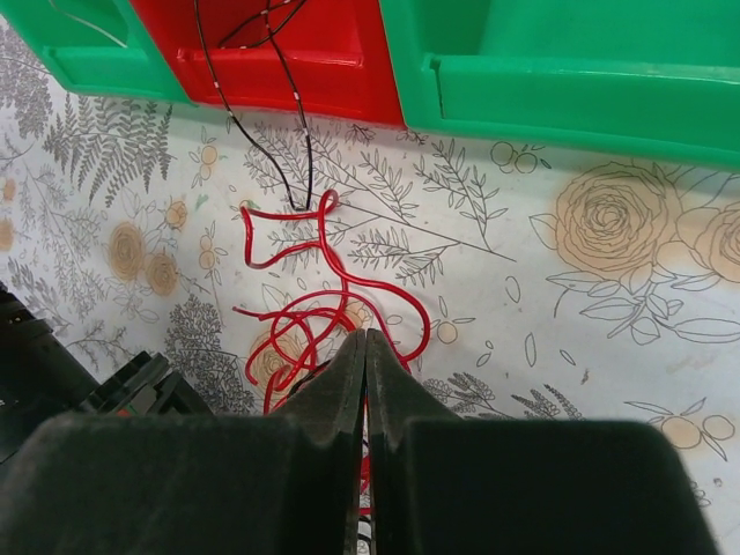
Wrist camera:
<question>What's the z-distance of the spot at (508, 274) from the camera?</question>
<answer>7.1 inches from the camera.</answer>
<question>Work out how far the spot at (508, 274) is from the spot at (453, 323).</question>
<answer>That's roughly 1.2 inches.</answer>
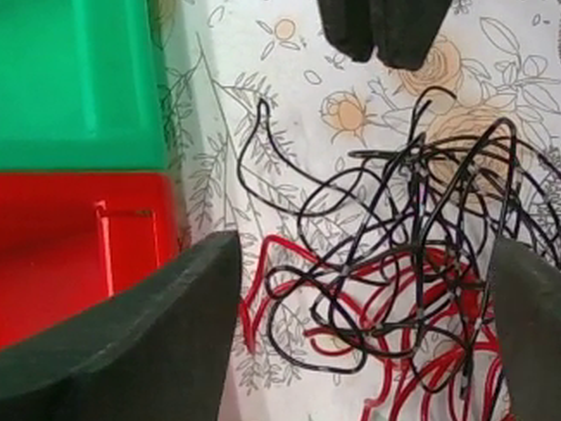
<question>What's the z-distance of the spot at (309, 21) from the camera?</question>
<answer>11.3 inches from the camera.</answer>
<question>Work out how far the spot at (309, 21) is from the spot at (75, 140).</question>
<answer>That's roughly 4.2 inches.</answer>
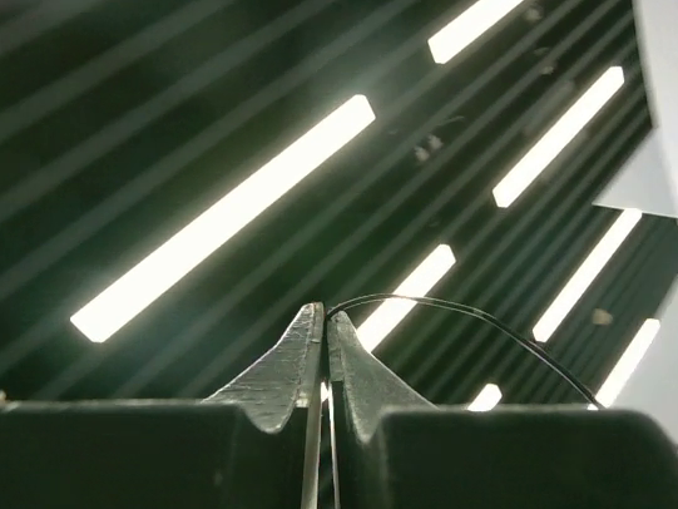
<question>What's the z-distance of the spot at (579, 290) from the camera?</question>
<answer>117.6 inches from the camera.</answer>
<question>Work out how far the spot at (79, 16) is from the spot at (138, 127).</question>
<answer>That's roughly 12.0 inches.</answer>
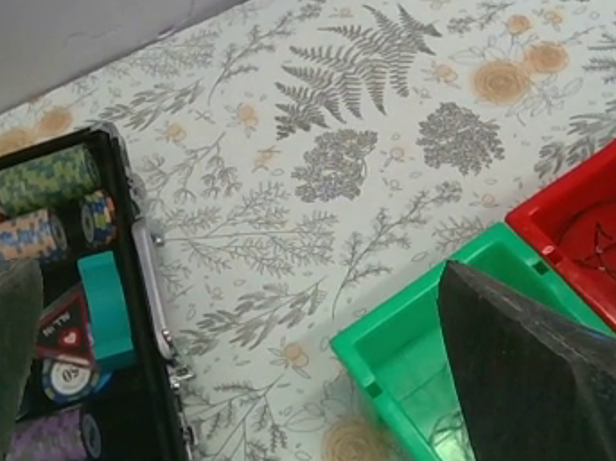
<question>What's the z-distance of the spot at (191, 323) from the camera?</question>
<answer>18.7 inches from the camera.</answer>
<question>Work out how far the spot at (191, 323) is from the spot at (103, 452).</question>
<answer>That's roughly 3.9 inches.</answer>
